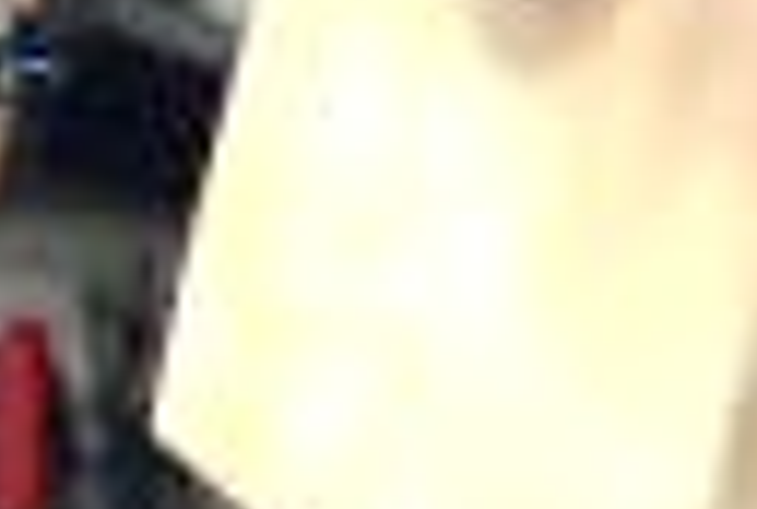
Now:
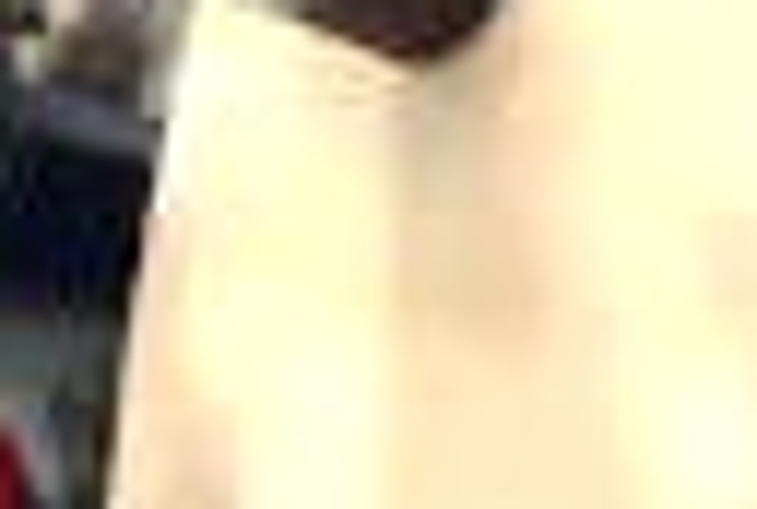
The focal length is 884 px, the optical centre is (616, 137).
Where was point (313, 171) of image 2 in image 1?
[409, 82]
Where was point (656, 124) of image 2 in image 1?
[756, 64]
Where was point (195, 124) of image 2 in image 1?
[282, 27]
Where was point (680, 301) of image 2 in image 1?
out of view
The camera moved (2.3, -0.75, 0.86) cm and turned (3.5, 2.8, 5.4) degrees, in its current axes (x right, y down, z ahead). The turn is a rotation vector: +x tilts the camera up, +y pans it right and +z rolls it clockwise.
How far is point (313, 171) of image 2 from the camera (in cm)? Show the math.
In image 1: (409, 82)
Lens distortion: too large to triangulate
Depth ≈ 54.4 cm
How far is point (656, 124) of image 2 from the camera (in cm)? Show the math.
In image 1: (756, 64)
Lens distortion: small
With the camera's turn undone = (756, 64) rotated by (-3.5, -2.8, -5.4) degrees = (707, 108)
Shift in x = 707 - 656 = 51 px
Pixels from centre = 707 - 616 = 91 px
Depth = (focal length · move right - pixels from centre · move ahead) / shift = (884 · 2.3 - 91 · 0.86) / 51 = (2033.2 - 78.26) / 51 = 1954.94 / 51 = 38.3 cm
